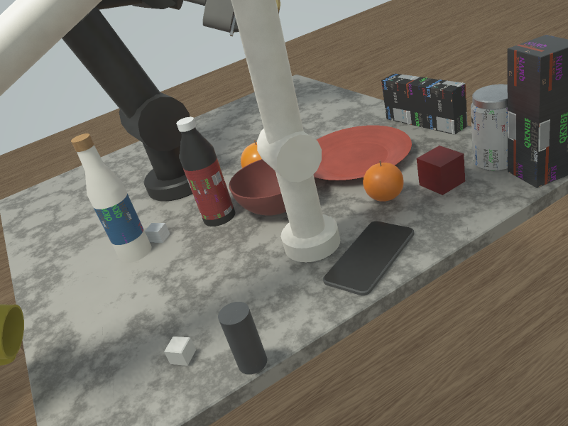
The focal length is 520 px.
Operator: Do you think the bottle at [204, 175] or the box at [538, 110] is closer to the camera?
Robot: the box
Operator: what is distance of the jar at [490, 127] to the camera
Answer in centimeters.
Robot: approx. 84.2 centimetres
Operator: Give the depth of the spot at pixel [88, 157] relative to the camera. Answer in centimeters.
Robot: approx. 82.2 centimetres
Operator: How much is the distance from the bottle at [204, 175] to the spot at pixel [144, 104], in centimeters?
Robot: approx. 20.9 centimetres
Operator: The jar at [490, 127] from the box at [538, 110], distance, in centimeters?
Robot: approx. 9.7 centimetres
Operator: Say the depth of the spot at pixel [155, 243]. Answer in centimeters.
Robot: approx. 95.0 centimetres
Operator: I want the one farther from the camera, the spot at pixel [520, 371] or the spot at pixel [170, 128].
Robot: the spot at pixel [520, 371]
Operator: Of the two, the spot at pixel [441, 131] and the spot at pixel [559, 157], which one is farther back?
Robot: the spot at pixel [441, 131]
